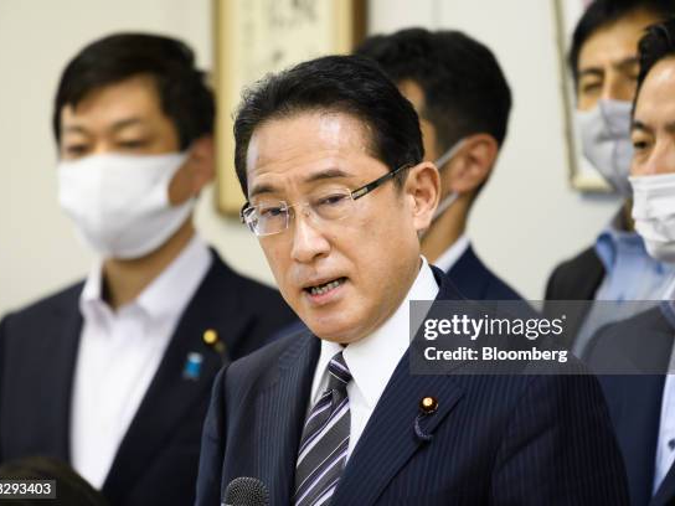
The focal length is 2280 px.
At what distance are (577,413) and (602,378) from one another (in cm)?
136

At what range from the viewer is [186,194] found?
6.17m

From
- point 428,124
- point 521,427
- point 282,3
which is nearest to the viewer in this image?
point 521,427

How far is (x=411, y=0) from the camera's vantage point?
7582 millimetres

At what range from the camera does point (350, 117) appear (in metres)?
3.38

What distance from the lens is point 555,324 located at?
4195mm

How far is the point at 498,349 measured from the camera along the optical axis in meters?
3.33

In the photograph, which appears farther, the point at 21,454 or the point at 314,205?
the point at 21,454

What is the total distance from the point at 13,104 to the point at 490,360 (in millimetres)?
6947

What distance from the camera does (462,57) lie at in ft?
17.2

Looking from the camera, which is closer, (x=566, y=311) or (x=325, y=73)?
(x=325, y=73)

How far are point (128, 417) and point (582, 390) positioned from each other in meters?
2.77

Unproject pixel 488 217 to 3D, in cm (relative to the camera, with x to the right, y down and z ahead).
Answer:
(48, -11, 721)

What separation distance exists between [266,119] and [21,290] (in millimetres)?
6720

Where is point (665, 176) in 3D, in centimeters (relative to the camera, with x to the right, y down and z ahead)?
(63, -15, 437)

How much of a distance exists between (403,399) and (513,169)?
3.82 m

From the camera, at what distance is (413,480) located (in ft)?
10.2

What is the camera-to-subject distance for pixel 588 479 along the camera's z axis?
3085mm

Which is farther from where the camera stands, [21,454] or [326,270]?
[21,454]

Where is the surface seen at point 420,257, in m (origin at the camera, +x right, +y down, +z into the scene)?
(0.13, 0.01, 3.51)

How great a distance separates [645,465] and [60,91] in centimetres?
250

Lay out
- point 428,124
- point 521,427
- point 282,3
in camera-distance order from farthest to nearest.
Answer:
point 282,3, point 428,124, point 521,427

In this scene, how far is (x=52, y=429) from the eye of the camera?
230 inches
